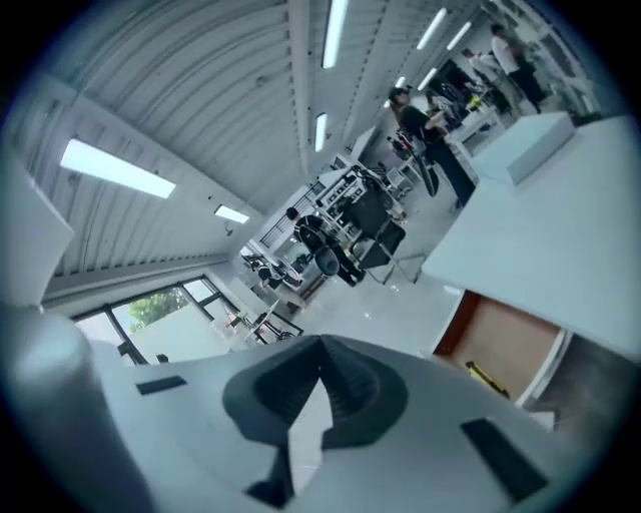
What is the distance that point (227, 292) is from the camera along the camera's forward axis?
3.53 m

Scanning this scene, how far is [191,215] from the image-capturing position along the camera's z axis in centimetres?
214.9

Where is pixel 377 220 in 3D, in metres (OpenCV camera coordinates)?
(0.599, -0.427, 1.568)

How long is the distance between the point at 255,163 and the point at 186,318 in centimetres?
332.0

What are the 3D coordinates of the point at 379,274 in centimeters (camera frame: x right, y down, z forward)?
(85.1, 20.8, 217.6)

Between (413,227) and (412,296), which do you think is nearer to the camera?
(412,296)

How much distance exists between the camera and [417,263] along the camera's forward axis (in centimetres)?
161.9

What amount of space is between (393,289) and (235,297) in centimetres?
363.6

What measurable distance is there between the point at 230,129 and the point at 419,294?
10.025ft

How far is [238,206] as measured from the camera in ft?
10.21

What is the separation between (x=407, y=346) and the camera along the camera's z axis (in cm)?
95.9

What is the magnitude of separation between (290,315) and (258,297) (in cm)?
109.3

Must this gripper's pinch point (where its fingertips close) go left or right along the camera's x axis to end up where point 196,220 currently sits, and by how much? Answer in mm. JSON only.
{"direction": "left", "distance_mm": 2358}

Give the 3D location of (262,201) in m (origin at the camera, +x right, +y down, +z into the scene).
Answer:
(-1.665, -1.642, 3.960)

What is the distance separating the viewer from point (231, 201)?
2768 millimetres

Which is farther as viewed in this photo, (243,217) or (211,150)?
(243,217)

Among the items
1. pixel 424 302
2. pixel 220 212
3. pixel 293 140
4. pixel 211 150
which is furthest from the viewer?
pixel 293 140

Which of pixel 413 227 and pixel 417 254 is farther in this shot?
pixel 413 227

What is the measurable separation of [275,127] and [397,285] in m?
3.18

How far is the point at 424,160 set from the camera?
1267 millimetres

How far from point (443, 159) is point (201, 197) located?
3.45m

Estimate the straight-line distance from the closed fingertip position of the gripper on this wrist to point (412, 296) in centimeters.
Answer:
152.6

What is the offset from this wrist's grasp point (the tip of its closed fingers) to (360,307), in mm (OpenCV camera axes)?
(507, 566, 1811)

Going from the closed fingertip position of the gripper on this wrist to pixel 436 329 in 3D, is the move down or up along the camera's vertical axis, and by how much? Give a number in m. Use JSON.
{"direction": "down", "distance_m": 0.435}

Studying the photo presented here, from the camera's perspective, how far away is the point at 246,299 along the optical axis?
3.59 m

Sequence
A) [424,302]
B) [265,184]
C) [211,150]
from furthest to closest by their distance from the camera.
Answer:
[265,184]
[211,150]
[424,302]

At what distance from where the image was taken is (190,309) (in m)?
2.49
